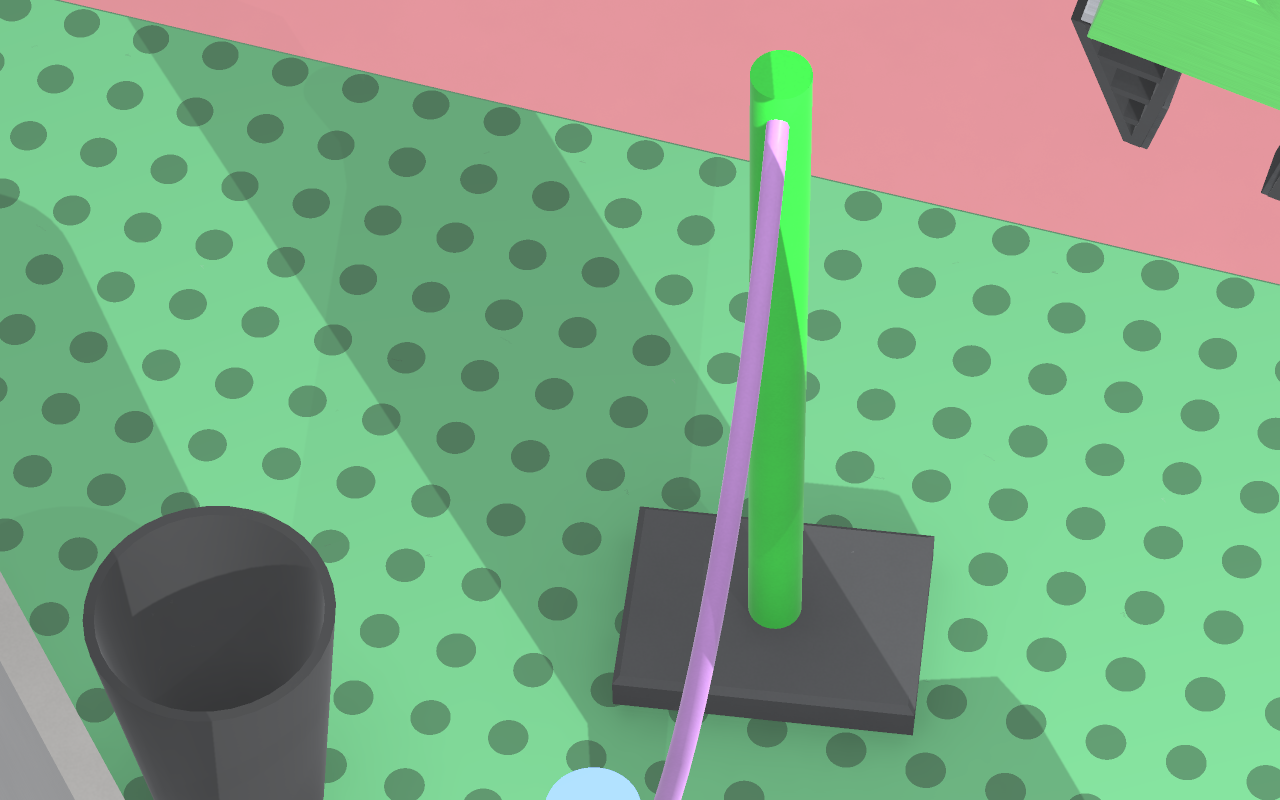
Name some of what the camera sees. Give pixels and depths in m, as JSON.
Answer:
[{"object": "cup", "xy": [217, 648], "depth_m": 1.319}]

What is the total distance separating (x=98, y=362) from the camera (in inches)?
56.01

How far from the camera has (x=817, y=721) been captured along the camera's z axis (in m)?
1.342

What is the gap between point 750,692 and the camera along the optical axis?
4.385 ft

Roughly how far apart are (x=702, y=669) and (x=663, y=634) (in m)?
0.282

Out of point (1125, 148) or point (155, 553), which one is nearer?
point (155, 553)

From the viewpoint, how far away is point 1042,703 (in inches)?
53.12

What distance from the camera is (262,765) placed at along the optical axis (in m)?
1.270

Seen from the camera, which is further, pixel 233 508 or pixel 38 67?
pixel 38 67

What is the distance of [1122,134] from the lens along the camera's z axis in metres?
1.235

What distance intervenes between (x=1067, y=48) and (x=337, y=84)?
45.79 inches

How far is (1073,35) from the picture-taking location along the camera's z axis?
102.24 inches

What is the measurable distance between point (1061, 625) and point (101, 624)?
286 millimetres

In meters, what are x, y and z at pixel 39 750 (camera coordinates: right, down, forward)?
(-0.142, 0.083, 1.109)

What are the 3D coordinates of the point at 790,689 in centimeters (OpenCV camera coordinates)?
(4.3, 8.3, 133.6)

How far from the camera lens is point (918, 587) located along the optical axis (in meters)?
1.355

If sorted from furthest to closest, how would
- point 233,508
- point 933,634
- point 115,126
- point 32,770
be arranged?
point 115,126 → point 933,634 → point 233,508 → point 32,770

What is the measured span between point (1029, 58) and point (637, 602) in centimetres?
127.8
